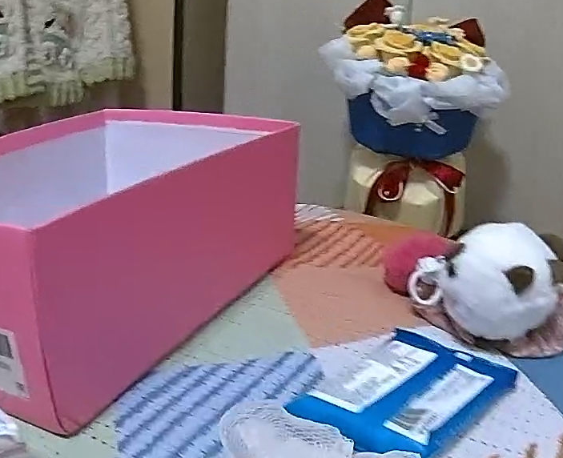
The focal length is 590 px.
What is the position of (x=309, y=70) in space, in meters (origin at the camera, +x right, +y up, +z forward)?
(0.051, 0.308, 1.123)

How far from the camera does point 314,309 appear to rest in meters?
0.419

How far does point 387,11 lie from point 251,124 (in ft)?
1.721

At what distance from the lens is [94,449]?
26.8cm

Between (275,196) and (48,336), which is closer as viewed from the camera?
(48,336)

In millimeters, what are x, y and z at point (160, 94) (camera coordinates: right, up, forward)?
(-280, 328, 1370)

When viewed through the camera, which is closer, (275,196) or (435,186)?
(275,196)

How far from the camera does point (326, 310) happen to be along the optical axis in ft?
1.377

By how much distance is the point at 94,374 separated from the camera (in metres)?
0.285

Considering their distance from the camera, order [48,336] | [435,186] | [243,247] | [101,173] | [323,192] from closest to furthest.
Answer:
[48,336]
[243,247]
[101,173]
[435,186]
[323,192]

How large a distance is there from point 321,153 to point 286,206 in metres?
0.704

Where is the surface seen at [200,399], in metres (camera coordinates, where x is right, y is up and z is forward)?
(-0.045, -0.092, 0.313)

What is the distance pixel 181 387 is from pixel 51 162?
275 mm

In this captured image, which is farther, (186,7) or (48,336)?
(186,7)

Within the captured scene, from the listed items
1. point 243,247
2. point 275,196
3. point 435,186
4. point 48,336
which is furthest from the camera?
point 435,186

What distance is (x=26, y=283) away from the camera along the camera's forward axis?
0.786 ft

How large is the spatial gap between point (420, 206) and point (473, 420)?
0.633 meters

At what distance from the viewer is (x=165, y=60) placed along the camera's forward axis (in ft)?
4.373

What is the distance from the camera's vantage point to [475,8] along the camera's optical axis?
0.988 m

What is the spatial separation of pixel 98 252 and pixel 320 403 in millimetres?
129

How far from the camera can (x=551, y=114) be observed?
3.262ft

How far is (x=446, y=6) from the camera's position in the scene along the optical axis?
1005mm

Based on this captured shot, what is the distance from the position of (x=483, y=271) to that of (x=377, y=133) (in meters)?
0.553
